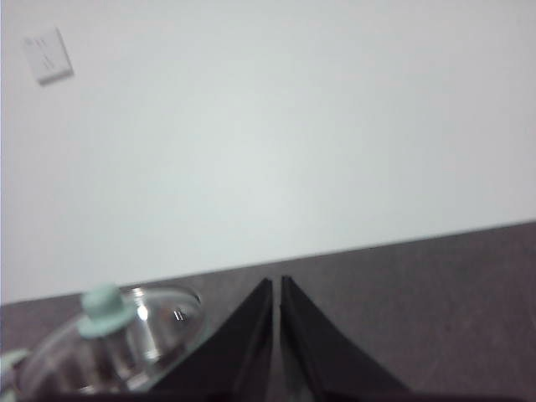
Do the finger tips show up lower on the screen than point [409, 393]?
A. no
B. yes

A.

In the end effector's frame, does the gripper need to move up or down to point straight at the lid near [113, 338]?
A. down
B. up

A.

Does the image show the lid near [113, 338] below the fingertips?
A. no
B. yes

B.

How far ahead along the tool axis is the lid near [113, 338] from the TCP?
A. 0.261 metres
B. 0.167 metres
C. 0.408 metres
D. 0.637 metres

B.

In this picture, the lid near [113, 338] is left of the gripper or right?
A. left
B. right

A.

